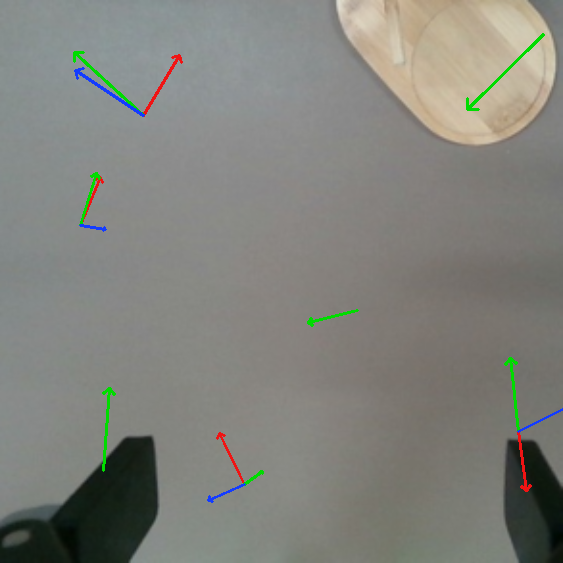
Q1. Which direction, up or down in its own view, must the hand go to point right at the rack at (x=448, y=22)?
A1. up

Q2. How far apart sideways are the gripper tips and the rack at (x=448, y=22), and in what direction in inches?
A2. 3.2 to the right

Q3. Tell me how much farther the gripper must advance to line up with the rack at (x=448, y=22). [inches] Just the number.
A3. 14.9

